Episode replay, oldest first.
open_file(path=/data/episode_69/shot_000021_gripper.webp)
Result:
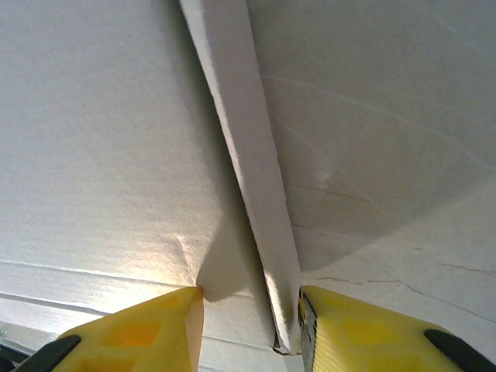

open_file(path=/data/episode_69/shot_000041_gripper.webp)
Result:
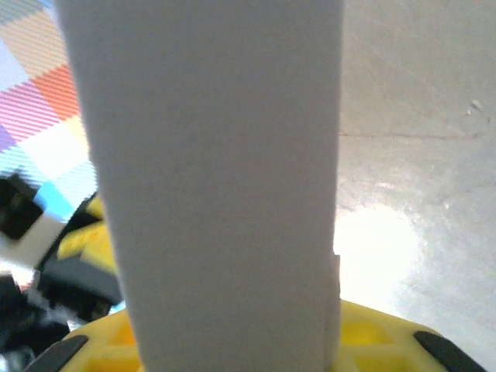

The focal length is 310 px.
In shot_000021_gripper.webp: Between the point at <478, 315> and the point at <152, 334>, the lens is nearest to the point at <152, 334>.
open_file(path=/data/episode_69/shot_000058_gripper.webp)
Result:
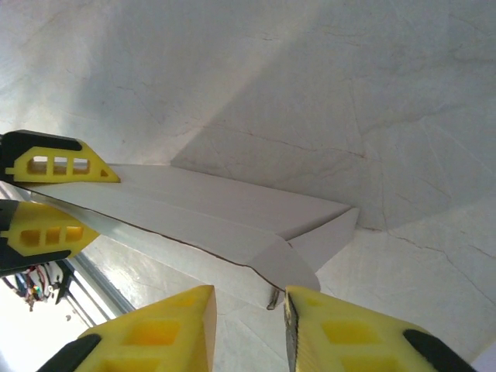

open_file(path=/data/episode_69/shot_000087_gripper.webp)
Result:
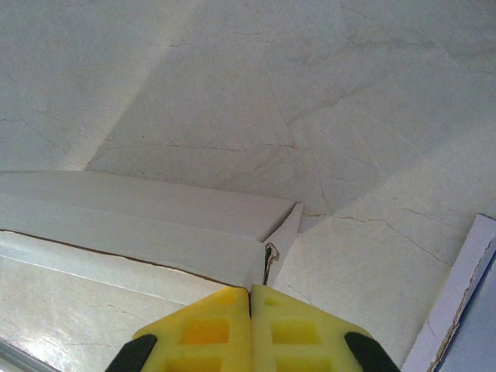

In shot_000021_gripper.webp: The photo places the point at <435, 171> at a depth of 78 millimetres.
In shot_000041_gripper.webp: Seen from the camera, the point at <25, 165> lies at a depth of 594 millimetres.
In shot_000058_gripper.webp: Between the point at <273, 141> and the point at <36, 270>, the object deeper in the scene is the point at <36, 270>.
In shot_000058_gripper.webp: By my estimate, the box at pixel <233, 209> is 159 millimetres from the camera.
